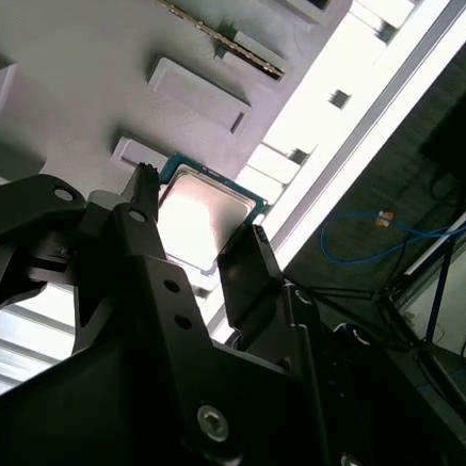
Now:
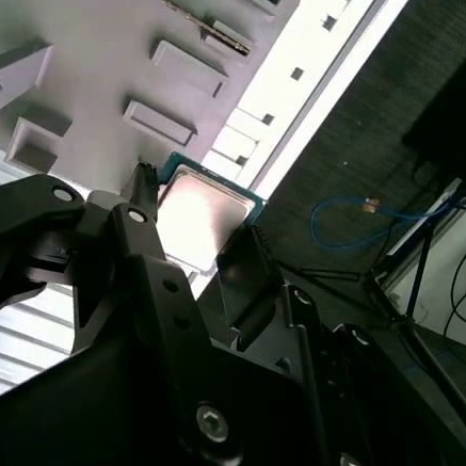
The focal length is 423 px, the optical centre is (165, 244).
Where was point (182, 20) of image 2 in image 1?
[191, 31]
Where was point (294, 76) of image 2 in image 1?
[336, 102]
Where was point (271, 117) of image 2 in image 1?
[303, 155]
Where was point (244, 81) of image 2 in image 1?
[272, 111]
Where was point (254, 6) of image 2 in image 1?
[289, 11]
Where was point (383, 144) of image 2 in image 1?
[399, 154]
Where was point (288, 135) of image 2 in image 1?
[325, 178]
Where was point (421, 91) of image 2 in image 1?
[441, 98]
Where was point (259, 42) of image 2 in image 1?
[294, 59]
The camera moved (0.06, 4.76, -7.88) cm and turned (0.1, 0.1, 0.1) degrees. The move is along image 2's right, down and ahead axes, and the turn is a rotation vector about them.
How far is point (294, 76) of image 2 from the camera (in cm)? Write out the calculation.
Match in image 1: (336, 102)
Lens distortion: small
Without the rotation = (336, 102) rotated by (-0.1, -0.1, -0.1) degrees = (335, 103)
Shift in x = 335 - 294 = 41 px
Pixels from centre = 335 - 165 = 170 px
Depth = (focal length * move right - pixels from centre * move ahead) / shift = (423 * 0.06 - 170 * (-7.88)) / 41 = (25.38 - (-1339.6)) / 41 = 1364.98 / 41 = 33.3 cm
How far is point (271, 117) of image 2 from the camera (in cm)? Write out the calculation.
Match in image 1: (303, 155)
Lens distortion: small
Without the rotation = (303, 155) rotated by (-0.1, -0.1, -0.1) degrees = (302, 156)
Shift in y = 156 - 117 = 39 px
Pixels from centre = 156 - 244 = -88 px
Depth = (focal length * move down - pixels from centre * move ahead) / shift = (423 * 4.76 - (-88) * (-7.88)) / 39 = (2013.48 - 693.44) / 39 = 1320.04 / 39 = 33.8 cm
